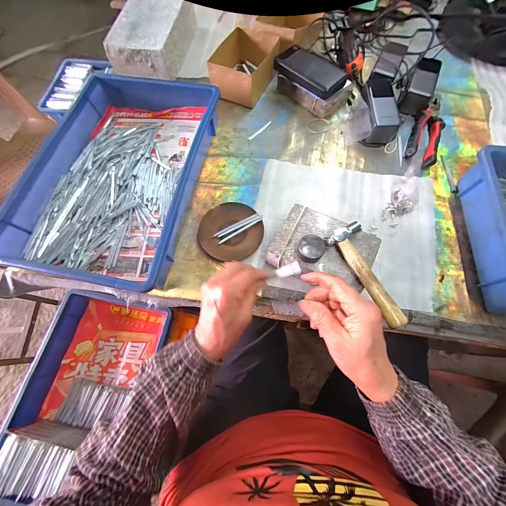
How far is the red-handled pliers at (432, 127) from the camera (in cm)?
49.8
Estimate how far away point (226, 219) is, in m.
0.413
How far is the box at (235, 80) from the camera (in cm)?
54.0
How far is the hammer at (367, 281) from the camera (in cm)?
32.3
